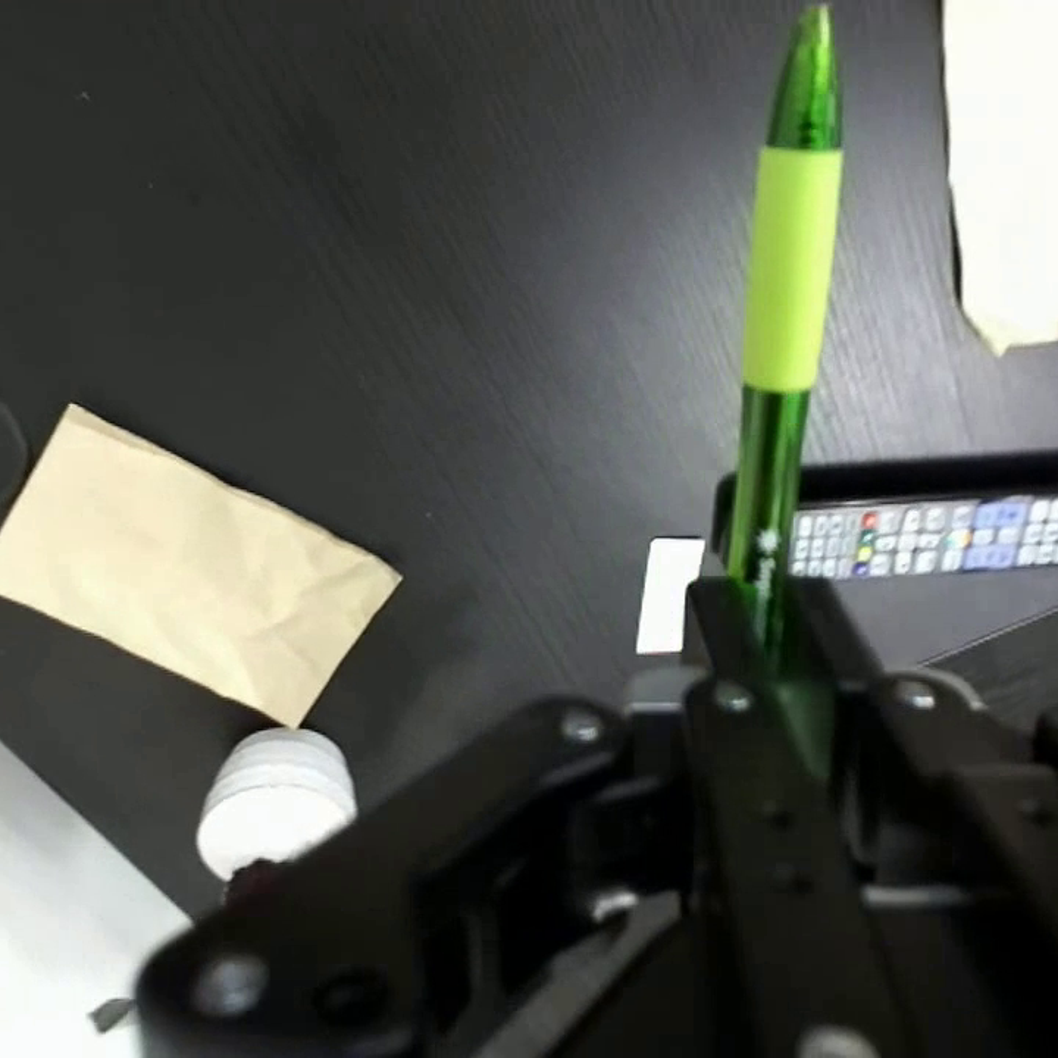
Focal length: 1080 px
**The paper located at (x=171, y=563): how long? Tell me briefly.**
I'd guess 0.163m.

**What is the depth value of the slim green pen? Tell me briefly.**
It's about 0.133m away.

